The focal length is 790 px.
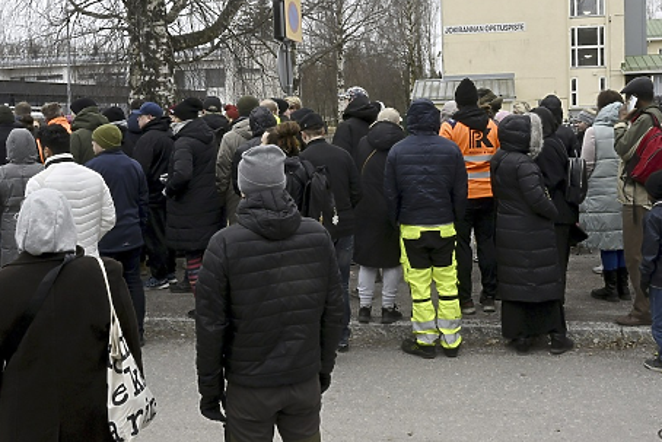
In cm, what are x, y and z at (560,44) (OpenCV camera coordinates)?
(1348, -1033, 4532)

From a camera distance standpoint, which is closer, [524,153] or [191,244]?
[524,153]

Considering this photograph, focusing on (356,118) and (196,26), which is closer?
(356,118)

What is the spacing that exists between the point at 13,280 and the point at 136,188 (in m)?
4.15

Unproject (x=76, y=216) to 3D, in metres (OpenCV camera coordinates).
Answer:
(-1.45, -0.03, 4.58)

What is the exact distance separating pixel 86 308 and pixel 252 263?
2.24ft

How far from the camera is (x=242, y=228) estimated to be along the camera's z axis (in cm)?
344

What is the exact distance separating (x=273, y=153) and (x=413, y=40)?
39555 millimetres

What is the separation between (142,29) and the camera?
425 inches

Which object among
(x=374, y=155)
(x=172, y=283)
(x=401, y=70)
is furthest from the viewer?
(x=401, y=70)

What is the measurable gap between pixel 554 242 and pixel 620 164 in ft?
4.48

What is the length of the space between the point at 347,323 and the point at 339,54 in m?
30.4

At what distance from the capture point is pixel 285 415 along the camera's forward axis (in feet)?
11.5

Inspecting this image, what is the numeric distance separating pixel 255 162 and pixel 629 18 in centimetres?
4776

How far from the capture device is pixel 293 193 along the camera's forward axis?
613 cm

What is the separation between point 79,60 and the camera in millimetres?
12602

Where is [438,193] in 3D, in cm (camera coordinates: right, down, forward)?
(89, -23, 651)

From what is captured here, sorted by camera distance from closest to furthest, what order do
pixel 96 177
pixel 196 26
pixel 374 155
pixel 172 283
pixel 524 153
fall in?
pixel 96 177 < pixel 524 153 < pixel 374 155 < pixel 172 283 < pixel 196 26

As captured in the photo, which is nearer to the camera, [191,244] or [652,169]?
[652,169]

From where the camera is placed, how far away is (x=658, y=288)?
5927mm

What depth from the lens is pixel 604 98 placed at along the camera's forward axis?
26.4 ft

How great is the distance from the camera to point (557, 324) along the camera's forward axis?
6.49 meters

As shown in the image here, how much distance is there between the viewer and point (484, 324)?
7190 mm
